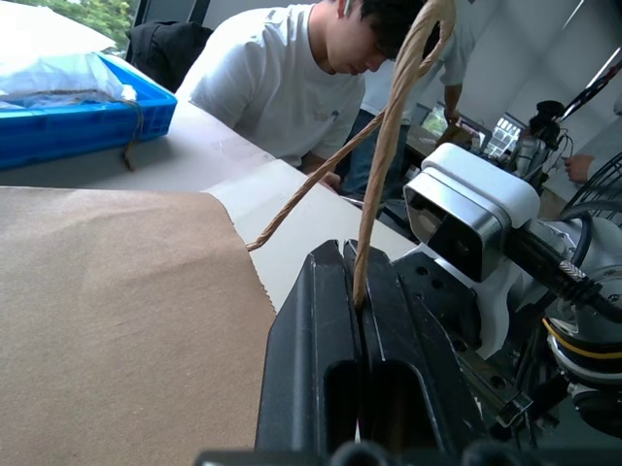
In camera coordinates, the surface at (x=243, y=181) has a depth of 53.4 centimetres.
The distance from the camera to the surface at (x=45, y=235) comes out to 27.3 centimetres.
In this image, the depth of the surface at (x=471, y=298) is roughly 18.0 centimetres.
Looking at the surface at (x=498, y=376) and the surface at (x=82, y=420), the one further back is the surface at (x=82, y=420).
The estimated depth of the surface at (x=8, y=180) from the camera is 31.0 centimetres.
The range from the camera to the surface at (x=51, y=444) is 17.4 centimetres.
